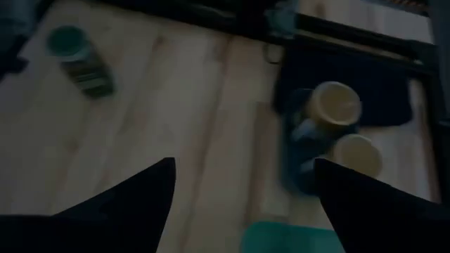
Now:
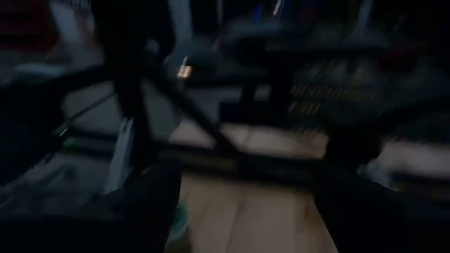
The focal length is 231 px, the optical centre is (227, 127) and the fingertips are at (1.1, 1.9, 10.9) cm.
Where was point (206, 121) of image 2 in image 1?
out of view
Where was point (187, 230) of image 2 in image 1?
[94, 54]
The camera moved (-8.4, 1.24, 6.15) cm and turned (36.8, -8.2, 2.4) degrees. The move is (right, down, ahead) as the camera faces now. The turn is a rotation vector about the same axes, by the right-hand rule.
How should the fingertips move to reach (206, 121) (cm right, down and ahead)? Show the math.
Match in image 1: out of view, so can't triangulate
Depth ~ 37.4 cm
Right of the camera = (x - centre x) * depth / focal length = (206 - 227) * 37.4 / 231 = -3.4 cm
Down from the camera = (y - centre y) * depth / focal length = (121 - 127) * 37.4 / 231 = -1.0 cm
Offset = (right, down, depth) - fingertips = (-3.4, -1.0, 37.4) - (1.1, 1.9, 10.9) = (-4.5, -2.9, 26.5) cm
Would closing now pinch that exact spot? no
